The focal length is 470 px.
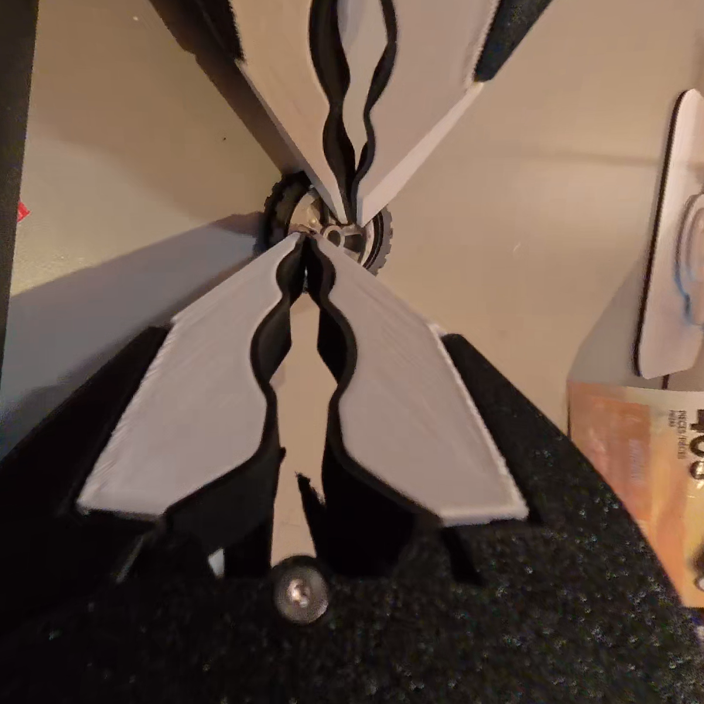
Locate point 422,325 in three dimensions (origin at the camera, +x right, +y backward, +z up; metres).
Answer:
(0.014, -0.100, 0.007)

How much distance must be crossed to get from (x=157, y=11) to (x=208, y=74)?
0.77 inches

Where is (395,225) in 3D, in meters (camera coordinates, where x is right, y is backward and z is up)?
(0.017, -0.186, 0.052)

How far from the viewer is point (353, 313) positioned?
4.00 inches

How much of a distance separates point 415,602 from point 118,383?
5.8 centimetres

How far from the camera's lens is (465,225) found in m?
0.217

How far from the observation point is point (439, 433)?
0.079 metres

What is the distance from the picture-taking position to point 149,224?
0.121 metres

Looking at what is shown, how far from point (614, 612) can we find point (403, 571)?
0.024 m

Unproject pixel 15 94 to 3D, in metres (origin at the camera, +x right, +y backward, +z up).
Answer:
(-0.071, -0.087, 0.055)

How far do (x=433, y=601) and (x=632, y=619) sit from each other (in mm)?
24

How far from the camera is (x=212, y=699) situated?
0.047 metres

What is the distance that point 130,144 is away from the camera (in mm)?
112

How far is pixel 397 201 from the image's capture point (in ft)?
0.605

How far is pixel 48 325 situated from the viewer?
111mm

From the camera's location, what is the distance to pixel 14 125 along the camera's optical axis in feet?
0.290

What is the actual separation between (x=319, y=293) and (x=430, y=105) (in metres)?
0.052
